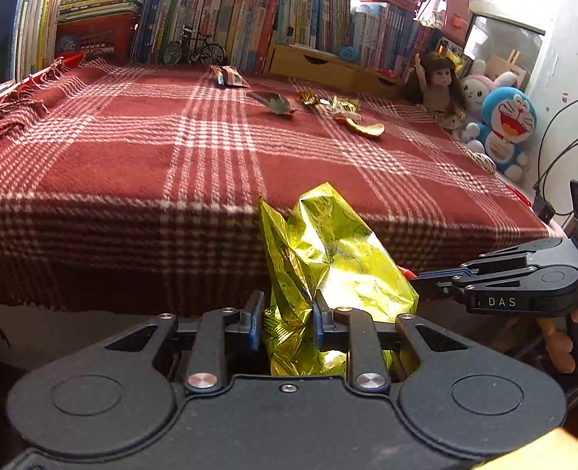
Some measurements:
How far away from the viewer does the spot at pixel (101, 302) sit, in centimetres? 24.6 centimetres
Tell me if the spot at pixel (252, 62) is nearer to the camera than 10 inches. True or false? false
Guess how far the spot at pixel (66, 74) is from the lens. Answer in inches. 13.3 inches
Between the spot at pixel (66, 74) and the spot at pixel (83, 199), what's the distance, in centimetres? 39.0 centimetres
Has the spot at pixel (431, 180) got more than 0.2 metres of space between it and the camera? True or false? true
